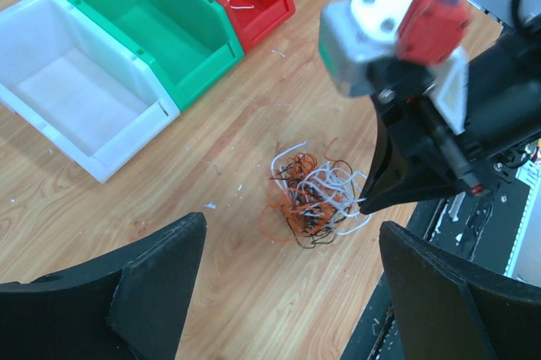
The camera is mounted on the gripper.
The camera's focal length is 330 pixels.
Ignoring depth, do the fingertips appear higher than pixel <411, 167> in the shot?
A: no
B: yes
A
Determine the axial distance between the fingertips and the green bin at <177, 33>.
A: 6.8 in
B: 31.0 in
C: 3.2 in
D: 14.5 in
D
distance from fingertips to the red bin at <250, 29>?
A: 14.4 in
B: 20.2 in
A
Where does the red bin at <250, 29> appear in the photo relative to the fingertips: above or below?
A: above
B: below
A
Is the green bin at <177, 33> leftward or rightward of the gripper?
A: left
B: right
A
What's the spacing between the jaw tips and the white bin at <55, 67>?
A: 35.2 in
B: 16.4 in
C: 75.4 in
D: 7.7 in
B
